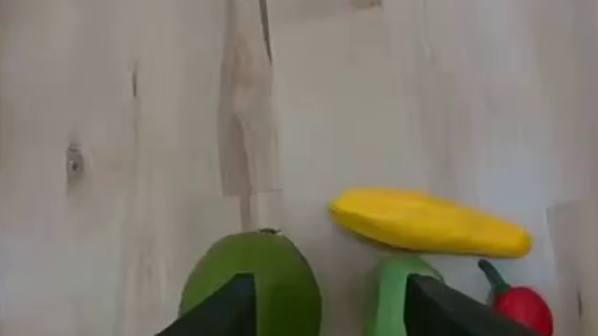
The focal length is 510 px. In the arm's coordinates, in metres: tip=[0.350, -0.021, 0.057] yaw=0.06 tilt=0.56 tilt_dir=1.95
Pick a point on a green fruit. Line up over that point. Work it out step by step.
Green fruit: pixel (259, 254)
Where the gripper would land: (354, 295)
Error right in the picture: about -0.024 m
Error up in the picture: about 0.011 m
Picture right, in the arm's axes = (cos(yaw), sin(yaw)) = (cos(0.06), sin(0.06)) = (0.998, 0.060)
Picture up, in the arm's axes = (-sin(yaw), cos(yaw)) = (-0.060, 0.998)
Move = error right * picture right + error up * picture up = -0.024 * (0.998, 0.060) + 0.011 * (-0.060, 0.998) = (-0.025, 0.010) m
Target = tip + move = (0.350, -0.021) + (-0.025, 0.010) = (0.325, -0.011) m
Length of the move = sqrt((-0.025)^2 + 0.010^2) = 0.027 m
Lined up before moving (within 0.02 m)? 0.027 >= 0.02, so no
